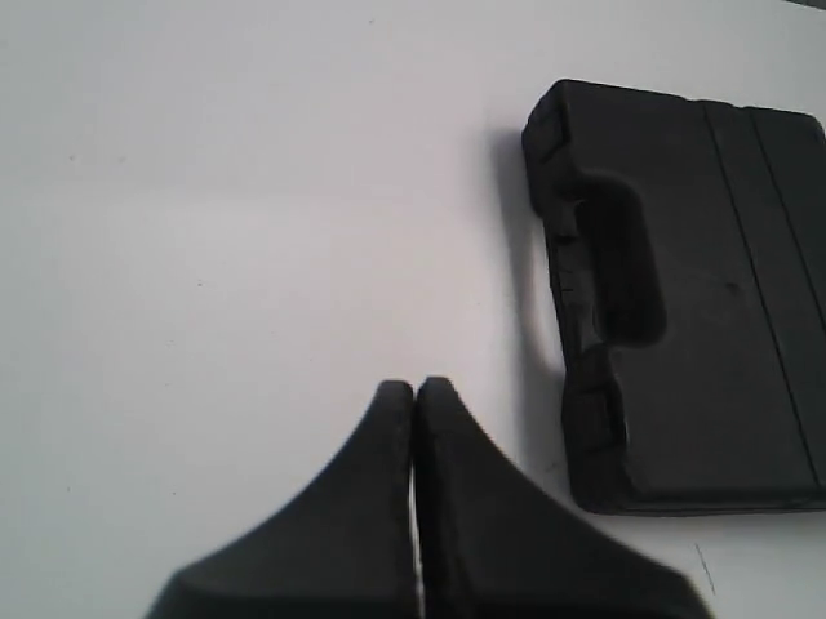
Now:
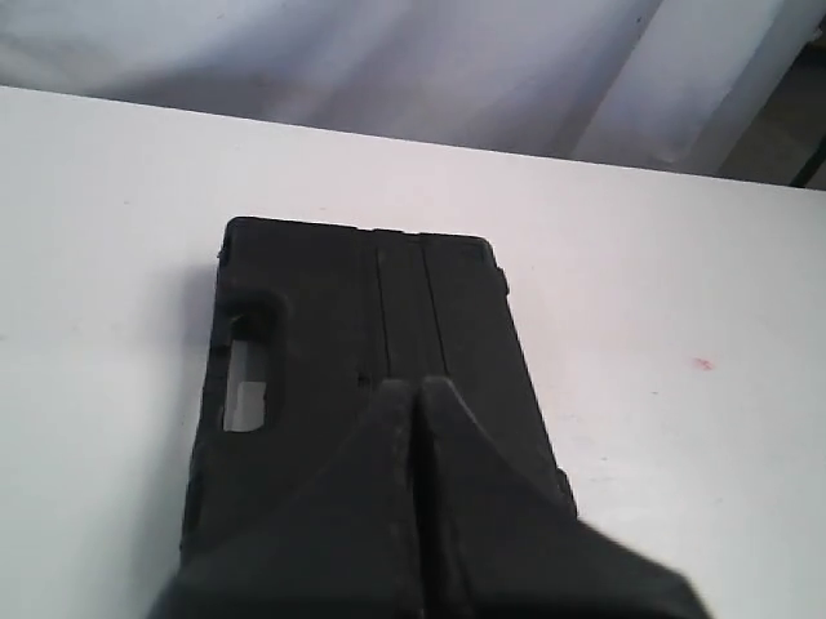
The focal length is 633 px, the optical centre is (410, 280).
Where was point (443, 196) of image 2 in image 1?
[517, 19]
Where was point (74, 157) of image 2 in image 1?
out of view
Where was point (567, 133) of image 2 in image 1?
out of view
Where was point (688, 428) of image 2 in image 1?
hidden
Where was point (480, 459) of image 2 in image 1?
on the gripper
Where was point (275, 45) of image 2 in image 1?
out of view
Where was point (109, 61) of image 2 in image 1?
out of view
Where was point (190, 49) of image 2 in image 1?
out of view
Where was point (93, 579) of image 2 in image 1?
[107, 454]
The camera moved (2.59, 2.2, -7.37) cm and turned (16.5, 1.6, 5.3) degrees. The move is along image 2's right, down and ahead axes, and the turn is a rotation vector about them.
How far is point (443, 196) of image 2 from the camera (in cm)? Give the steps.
Same point in image 1: (517, 19)
Lens distortion: small
Corrected for the turn = (517, 19) rotated by (-16.5, -1.6, -5.3) degrees = (477, 208)
Parallax in x = 477 − 443 = 34 px
Pixels from centre = 477 − 410 = 67 px
Depth = (focal length × move right − pixels from centre × move ahead) / parallax = (633 × 2.59 − 67 × (-7.37)) / 34 = (1639.47 − (-493.79)) / 34 = 2133.26 / 34 = 62.7 cm
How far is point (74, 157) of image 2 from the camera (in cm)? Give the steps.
Same point in image 1: out of view, so can't triangulate
Depth ≈ 56.5 cm
